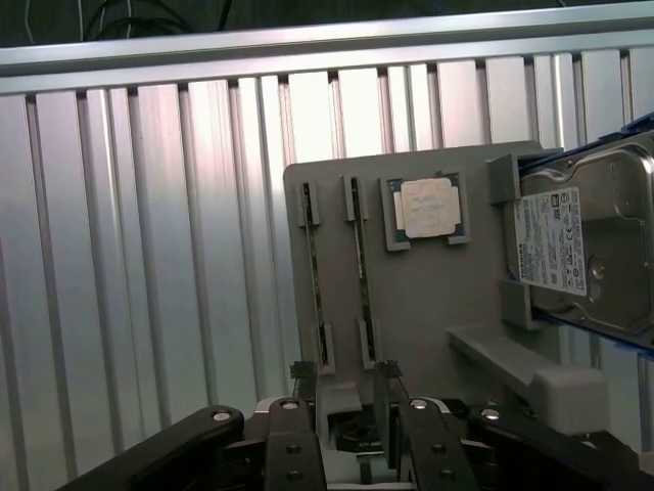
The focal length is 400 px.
closer to camera: pixel column 565, row 310 or pixel column 160, row 341?
pixel column 565, row 310
Pixel column 503, row 131 is how far from the camera? I need it in m.
0.323
Looking at this photo, what's the depth of pixel column 340, row 401? I need it in m.
0.293
From where this photo was taken, how far away is pixel column 634, row 72? I need it in m.
0.327
